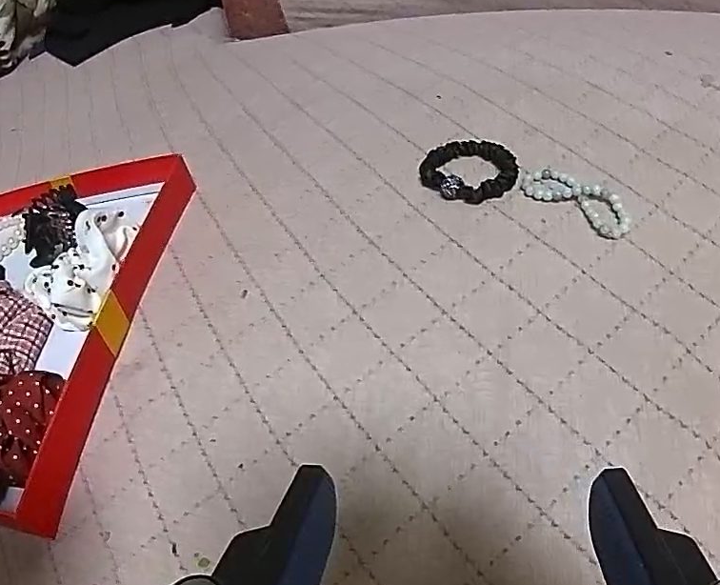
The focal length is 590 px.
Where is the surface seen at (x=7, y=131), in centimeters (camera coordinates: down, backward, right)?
(-20.5, -62.9, -45.6)

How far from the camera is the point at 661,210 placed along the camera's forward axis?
0.967ft

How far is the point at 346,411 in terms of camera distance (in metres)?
0.263

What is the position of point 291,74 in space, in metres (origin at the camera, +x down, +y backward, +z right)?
(-0.198, -0.509, -0.067)

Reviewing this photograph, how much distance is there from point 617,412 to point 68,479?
27.0 cm

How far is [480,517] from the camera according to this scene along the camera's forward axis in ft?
0.698

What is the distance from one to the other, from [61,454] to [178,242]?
16.4 cm

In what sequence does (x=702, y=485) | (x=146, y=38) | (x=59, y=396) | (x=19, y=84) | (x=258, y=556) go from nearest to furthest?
(x=258, y=556) < (x=702, y=485) < (x=59, y=396) < (x=146, y=38) < (x=19, y=84)

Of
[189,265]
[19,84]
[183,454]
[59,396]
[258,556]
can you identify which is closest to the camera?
[258,556]

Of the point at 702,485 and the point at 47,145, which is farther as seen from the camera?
the point at 47,145

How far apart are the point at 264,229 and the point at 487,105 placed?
0.584 ft

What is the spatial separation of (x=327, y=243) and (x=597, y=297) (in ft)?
0.511

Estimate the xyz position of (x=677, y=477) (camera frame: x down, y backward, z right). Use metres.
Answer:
(0.073, -0.198, 0.124)

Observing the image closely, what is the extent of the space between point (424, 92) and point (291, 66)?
162 millimetres

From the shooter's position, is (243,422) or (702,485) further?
(243,422)

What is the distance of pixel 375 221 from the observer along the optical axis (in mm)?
344

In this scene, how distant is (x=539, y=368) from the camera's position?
25.1 cm

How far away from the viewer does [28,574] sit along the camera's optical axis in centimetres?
23.8

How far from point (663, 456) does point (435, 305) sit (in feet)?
0.439

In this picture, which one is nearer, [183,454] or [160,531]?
[160,531]

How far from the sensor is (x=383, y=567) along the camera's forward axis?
20.8 centimetres

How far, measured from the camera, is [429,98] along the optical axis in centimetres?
41.9

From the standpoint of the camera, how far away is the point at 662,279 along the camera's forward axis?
0.869ft
